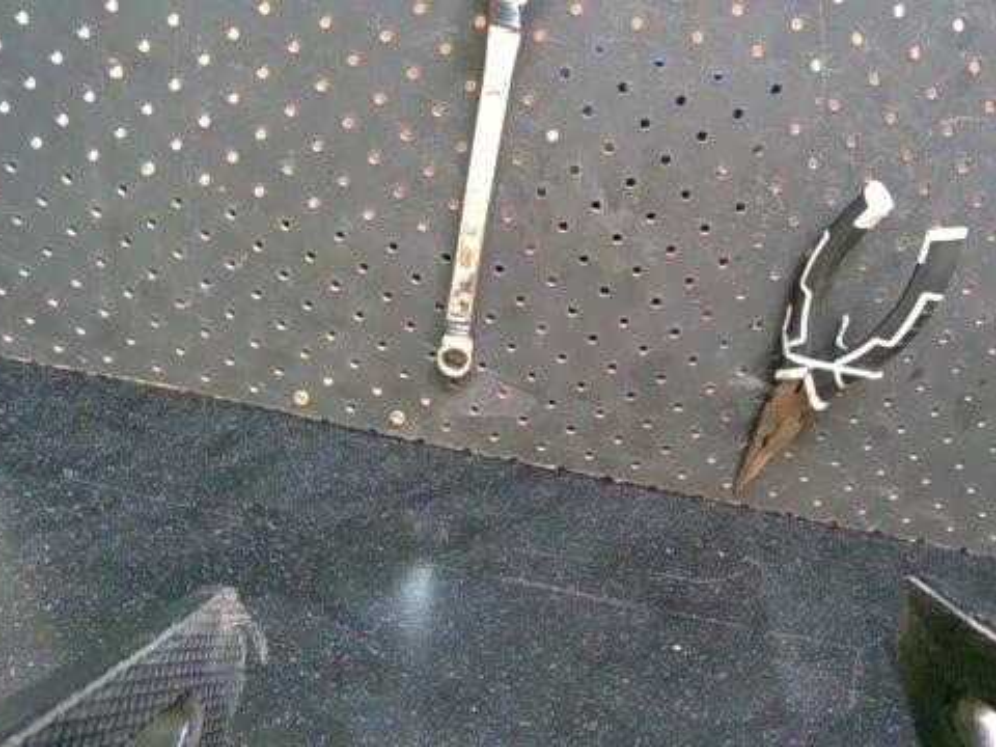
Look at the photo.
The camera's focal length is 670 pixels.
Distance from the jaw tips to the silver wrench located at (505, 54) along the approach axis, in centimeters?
23.6 cm
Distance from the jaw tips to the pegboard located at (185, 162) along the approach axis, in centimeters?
24.4 cm
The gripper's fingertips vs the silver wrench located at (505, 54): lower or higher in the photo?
lower
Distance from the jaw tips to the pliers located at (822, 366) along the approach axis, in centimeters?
21.8 cm
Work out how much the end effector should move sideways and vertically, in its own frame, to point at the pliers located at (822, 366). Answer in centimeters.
right 11.1 cm and down 6.1 cm
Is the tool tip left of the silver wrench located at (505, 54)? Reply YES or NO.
NO
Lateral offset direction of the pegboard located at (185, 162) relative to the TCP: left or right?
left
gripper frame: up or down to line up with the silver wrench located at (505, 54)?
up
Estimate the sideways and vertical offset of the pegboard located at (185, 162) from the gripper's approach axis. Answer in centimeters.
left 18.9 cm and up 2.3 cm
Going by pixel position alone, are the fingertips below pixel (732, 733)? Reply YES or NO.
NO
